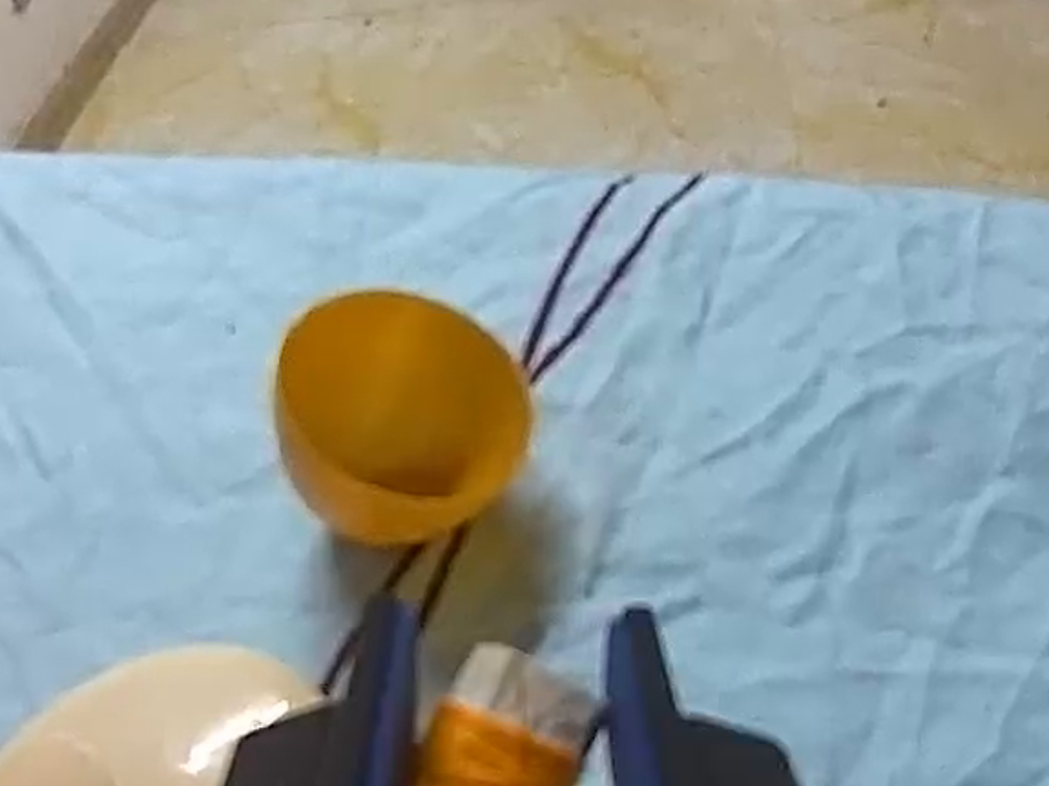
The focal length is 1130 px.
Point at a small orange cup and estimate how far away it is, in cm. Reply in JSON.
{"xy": [398, 407], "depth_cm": 18.5}
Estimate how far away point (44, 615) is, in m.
0.190
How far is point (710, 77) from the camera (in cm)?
161.8
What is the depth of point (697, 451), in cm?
19.4
